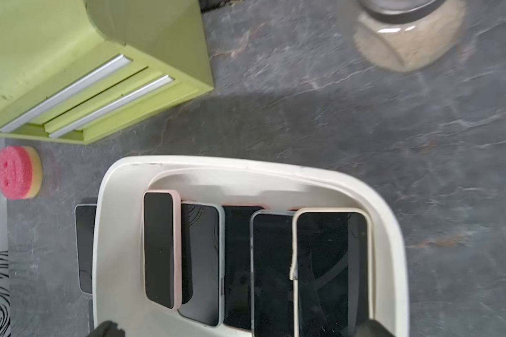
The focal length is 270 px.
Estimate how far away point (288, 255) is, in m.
0.302
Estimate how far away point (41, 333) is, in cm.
57.3
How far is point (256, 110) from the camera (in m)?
0.345
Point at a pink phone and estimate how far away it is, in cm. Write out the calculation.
Location: (162, 275)
Edge pixels: (161, 190), (162, 305)
Apparent size = √((162 - 161)² + (305 - 190)²) = 115 px
Actual size ≈ 14.8 cm
Depth = focal length · actual size / apparent size = 270 · 14.8 / 115 = 34.7 cm
